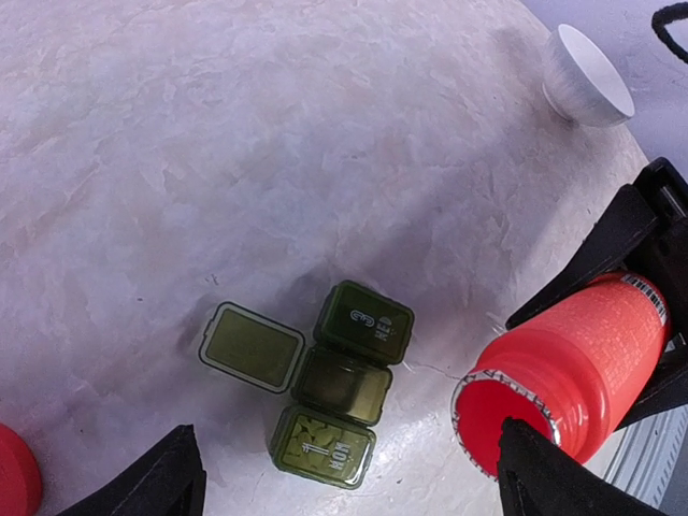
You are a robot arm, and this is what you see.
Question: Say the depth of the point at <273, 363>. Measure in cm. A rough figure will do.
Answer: From the viewpoint of this photo, the point at <273, 363> is 15 cm away.

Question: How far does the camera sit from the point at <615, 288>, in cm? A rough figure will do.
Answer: The distance from the camera to the point at <615, 288> is 12 cm.

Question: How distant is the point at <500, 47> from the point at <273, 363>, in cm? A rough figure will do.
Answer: The distance of the point at <273, 363> from the point at <500, 47> is about 38 cm.

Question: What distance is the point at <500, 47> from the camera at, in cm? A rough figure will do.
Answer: In camera coordinates, the point at <500, 47> has a depth of 34 cm.

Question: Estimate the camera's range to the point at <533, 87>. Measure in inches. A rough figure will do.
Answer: Looking through the camera, the point at <533, 87> is about 13 in away.

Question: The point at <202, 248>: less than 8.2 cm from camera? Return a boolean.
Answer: false

